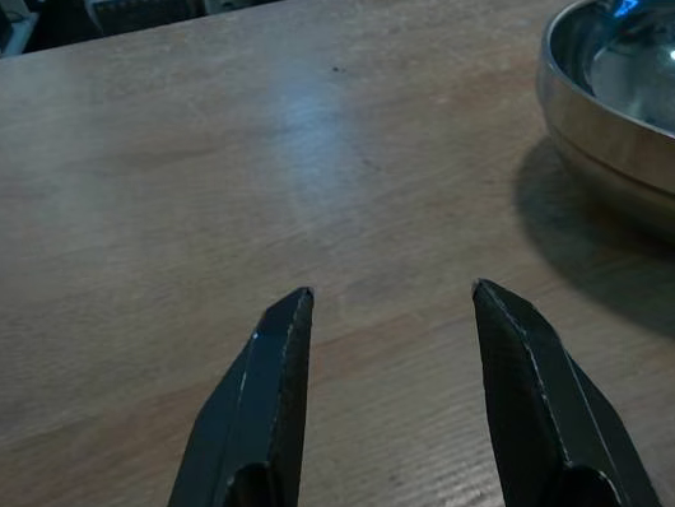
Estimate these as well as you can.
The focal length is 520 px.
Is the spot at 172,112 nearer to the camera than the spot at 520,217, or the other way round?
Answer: The spot at 520,217
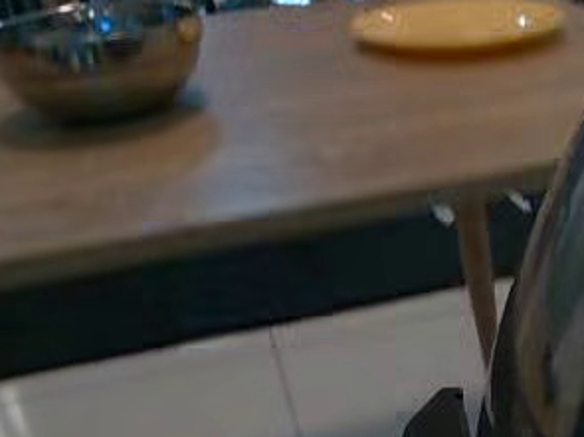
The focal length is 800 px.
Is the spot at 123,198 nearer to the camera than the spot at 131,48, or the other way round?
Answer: The spot at 123,198
